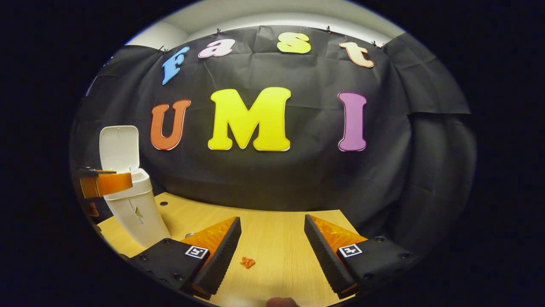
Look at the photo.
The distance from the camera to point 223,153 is 53.9 centimeters.
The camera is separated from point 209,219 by 50.1 centimeters.
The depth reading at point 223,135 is 52.5 centimeters.
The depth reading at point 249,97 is 50.2 centimeters.
